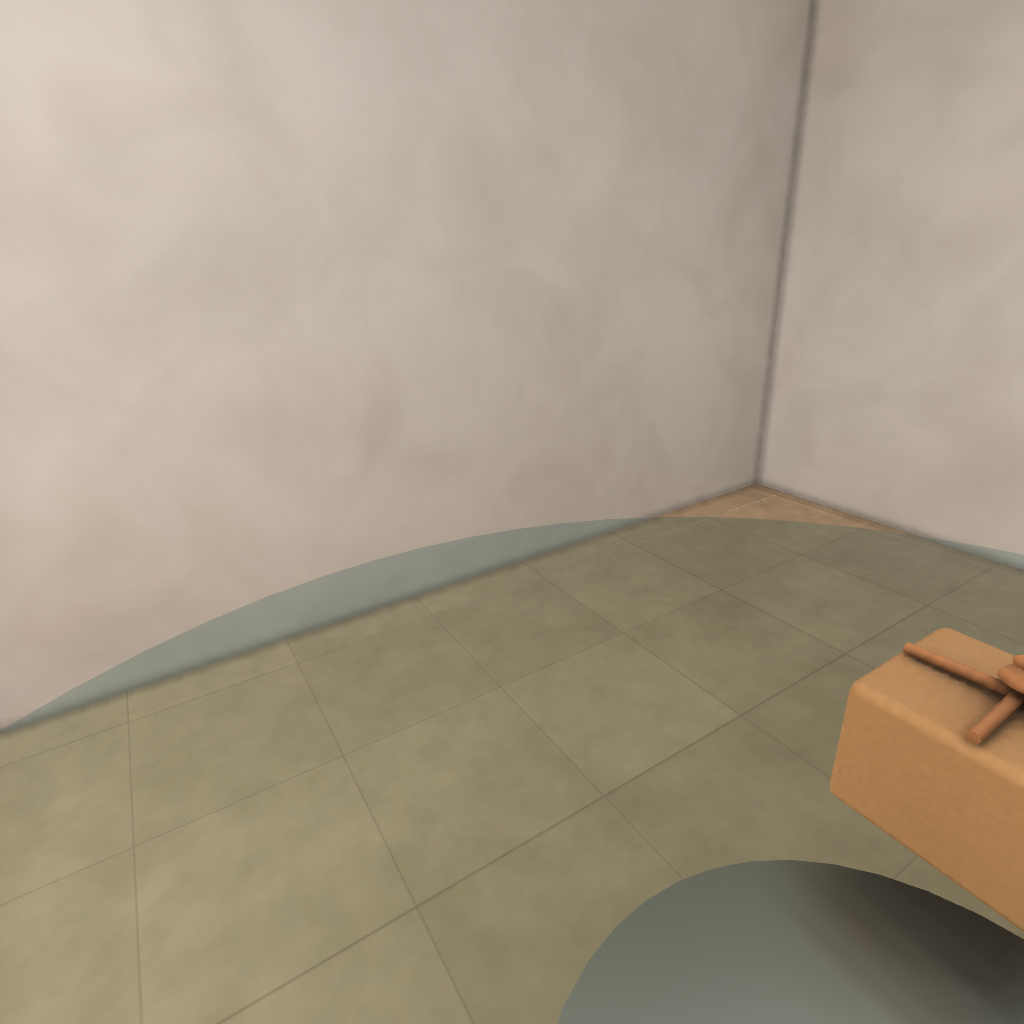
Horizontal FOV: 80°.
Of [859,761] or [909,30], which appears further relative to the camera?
[909,30]

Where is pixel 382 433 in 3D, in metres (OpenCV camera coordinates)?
(-0.409, -0.248, 1.923)

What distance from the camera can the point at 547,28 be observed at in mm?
1800

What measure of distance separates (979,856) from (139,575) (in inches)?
73.10

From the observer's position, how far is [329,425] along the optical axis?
1.827 meters

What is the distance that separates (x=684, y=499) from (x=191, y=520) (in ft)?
6.603

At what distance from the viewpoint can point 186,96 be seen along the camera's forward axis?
141.2 centimetres

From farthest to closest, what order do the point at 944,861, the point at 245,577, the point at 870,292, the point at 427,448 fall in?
the point at 870,292, the point at 427,448, the point at 245,577, the point at 944,861

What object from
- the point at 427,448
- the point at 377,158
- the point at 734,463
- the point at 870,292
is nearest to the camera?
the point at 377,158

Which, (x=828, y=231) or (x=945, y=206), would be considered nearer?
(x=945, y=206)

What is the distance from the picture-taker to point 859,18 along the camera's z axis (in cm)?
217.9

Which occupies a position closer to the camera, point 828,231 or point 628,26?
point 628,26

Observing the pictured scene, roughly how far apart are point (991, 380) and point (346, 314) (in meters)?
2.166

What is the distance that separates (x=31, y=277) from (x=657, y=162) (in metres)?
1.910

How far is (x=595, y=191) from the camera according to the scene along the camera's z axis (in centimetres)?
205.4

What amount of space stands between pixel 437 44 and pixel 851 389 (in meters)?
1.985

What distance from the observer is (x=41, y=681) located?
163.3cm

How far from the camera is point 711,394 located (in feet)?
8.760

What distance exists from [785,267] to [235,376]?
2.285 m

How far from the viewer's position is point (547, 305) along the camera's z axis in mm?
2094

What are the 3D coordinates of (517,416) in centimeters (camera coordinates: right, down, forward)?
(2.0, -34.1, 217.1)

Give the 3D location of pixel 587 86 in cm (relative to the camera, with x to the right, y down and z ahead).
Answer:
(23.9, -134.4, 192.3)

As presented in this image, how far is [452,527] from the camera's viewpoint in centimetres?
217.3
